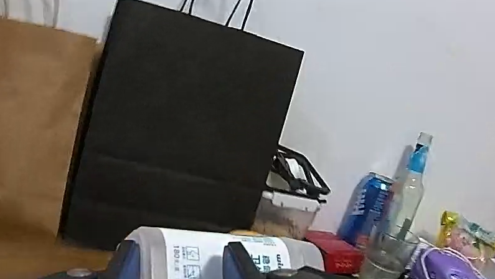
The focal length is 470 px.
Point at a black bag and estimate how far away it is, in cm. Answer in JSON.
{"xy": [188, 98], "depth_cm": 58.6}
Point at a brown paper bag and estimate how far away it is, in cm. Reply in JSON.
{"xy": [12, 90], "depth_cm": 57.9}
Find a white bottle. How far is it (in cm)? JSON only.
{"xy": [410, 194], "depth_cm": 78.1}
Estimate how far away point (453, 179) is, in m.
0.867
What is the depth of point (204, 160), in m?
0.608
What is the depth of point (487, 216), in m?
0.925
